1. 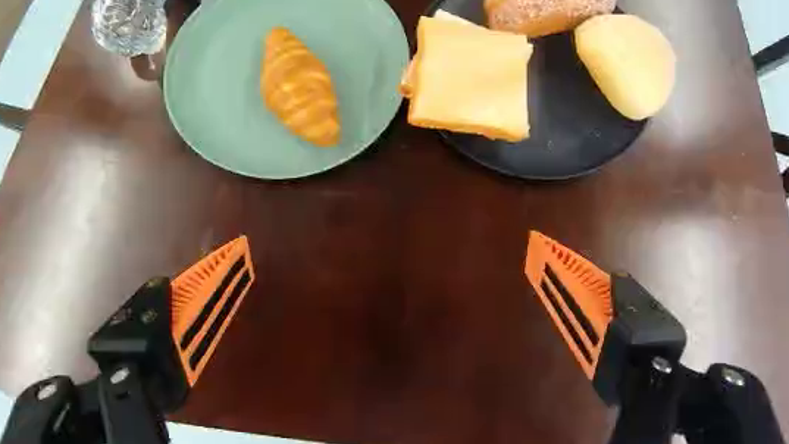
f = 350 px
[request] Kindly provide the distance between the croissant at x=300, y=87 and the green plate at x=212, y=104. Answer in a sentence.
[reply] My estimate is 11.0 cm.
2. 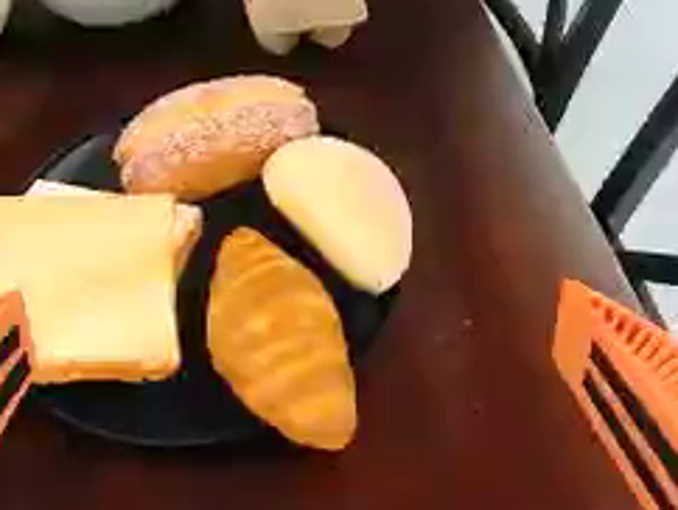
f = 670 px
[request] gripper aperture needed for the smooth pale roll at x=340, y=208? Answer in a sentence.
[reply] I'd put it at 6.3 cm.
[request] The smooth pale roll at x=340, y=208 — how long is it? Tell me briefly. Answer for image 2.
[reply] 10.4 cm end to end.
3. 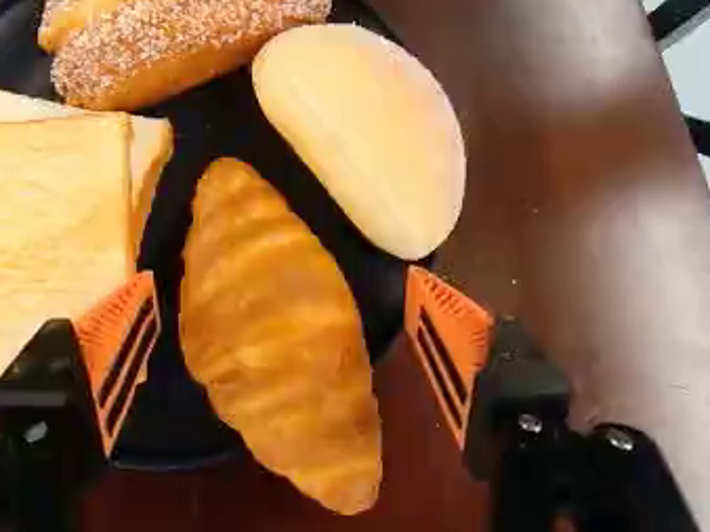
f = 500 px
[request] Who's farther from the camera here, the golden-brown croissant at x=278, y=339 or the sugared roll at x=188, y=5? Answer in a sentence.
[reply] The sugared roll is further.
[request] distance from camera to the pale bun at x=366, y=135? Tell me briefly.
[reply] Roughly 19.5 cm from the viewpoint.
